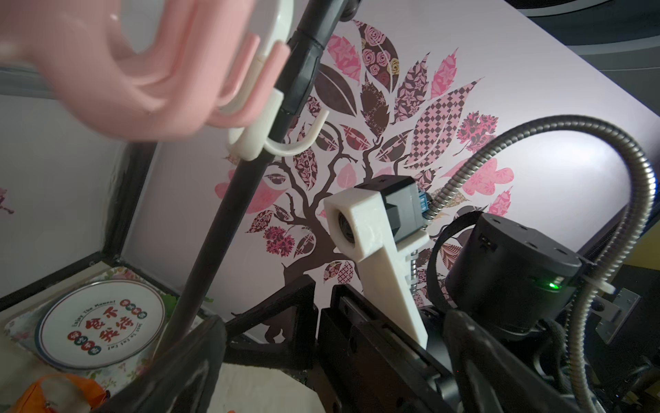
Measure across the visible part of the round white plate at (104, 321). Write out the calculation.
Physical size ~ 18.5 cm
Edges: (86, 285), (112, 363)
Size in the image = sqrt((112 - 86)**2 + (363 - 285)**2) = 82 px
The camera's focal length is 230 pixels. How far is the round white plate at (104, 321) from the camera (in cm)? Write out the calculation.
Distance = focal length * physical size / size in the image = 230 * 18.5 / 82 = 51.9 cm
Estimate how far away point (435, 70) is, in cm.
49.7
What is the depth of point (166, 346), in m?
0.255
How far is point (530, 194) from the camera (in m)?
0.535
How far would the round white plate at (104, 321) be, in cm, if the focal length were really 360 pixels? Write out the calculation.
Distance = focal length * physical size / size in the image = 360 * 18.5 / 82 = 81.2 cm
